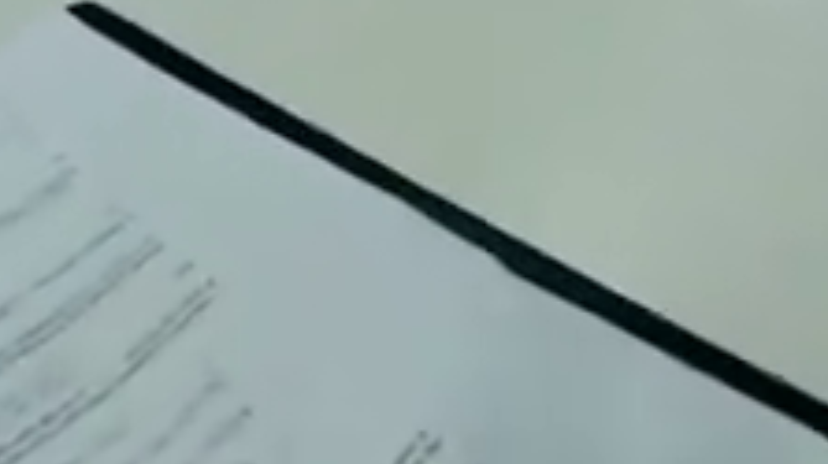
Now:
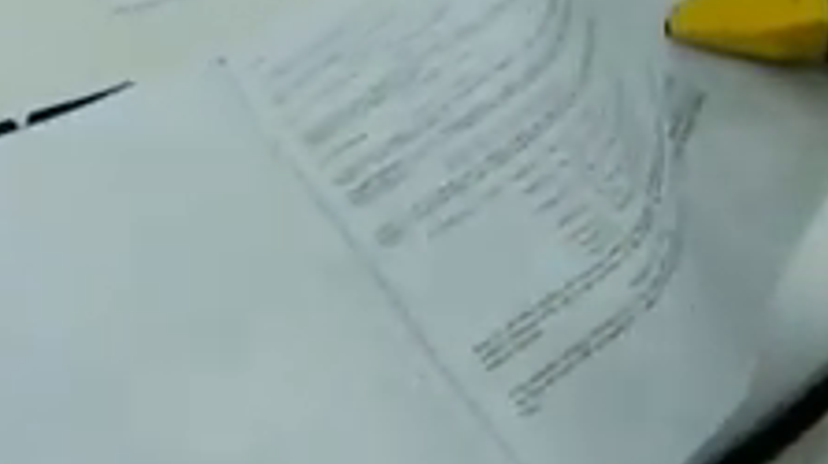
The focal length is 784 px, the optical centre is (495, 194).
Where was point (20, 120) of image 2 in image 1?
out of view
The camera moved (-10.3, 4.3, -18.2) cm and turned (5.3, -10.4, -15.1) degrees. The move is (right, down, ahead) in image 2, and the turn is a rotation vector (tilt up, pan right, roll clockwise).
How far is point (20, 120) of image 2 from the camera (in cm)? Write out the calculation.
Same point in image 1: out of view, so can't triangulate
Estimated depth ~ 34.6 cm
